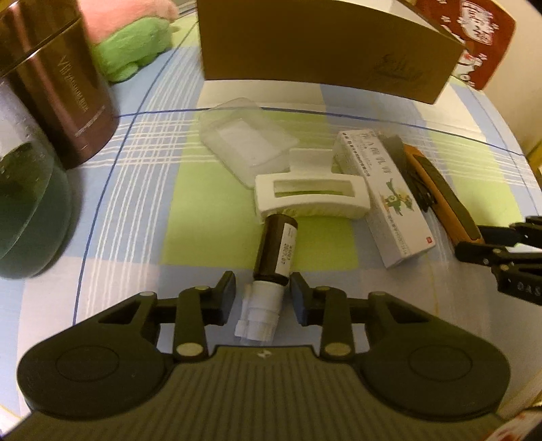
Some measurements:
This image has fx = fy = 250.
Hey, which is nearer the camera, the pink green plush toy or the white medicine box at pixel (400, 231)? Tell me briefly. the white medicine box
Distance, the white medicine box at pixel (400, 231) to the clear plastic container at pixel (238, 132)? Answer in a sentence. It's about 17 centimeters.
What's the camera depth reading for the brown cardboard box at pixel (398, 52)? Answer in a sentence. It's 23 centimeters away.
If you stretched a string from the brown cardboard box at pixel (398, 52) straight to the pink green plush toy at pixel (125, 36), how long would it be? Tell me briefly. 34 centimeters or so.
